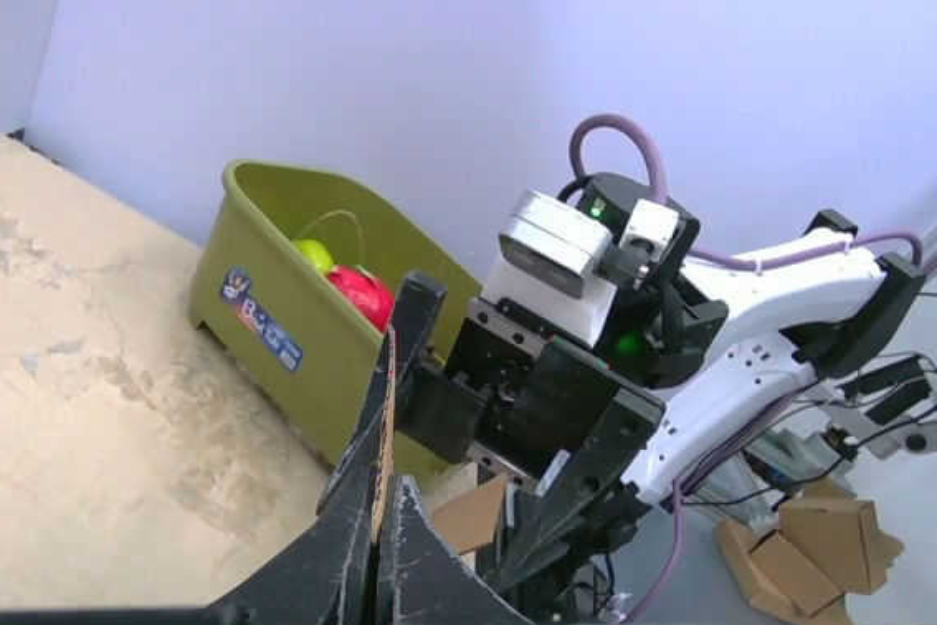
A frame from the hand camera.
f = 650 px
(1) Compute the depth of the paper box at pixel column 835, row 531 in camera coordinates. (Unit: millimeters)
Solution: About 885 millimetres.
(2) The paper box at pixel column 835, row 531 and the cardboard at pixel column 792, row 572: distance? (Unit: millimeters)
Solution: About 89 millimetres.
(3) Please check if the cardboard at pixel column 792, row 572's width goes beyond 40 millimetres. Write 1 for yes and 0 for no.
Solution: 1
